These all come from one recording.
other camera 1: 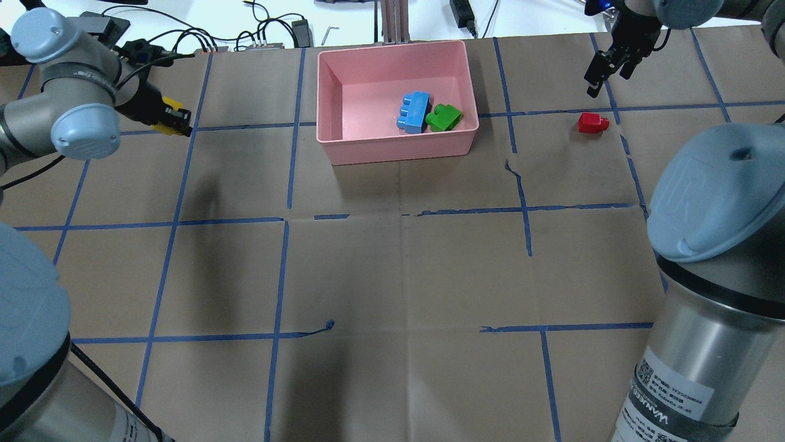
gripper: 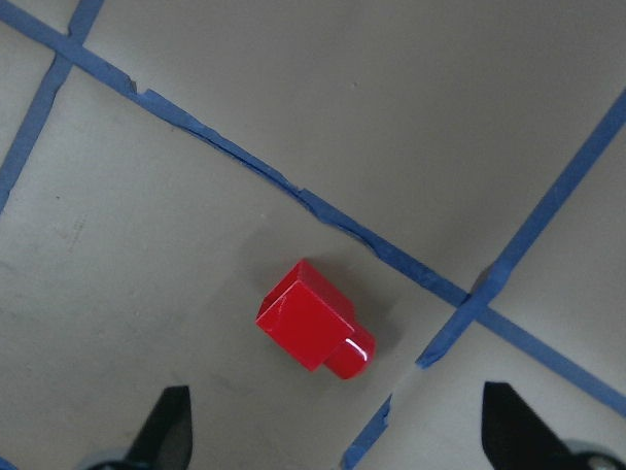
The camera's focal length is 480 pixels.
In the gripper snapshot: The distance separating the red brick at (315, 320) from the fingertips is 59 mm.
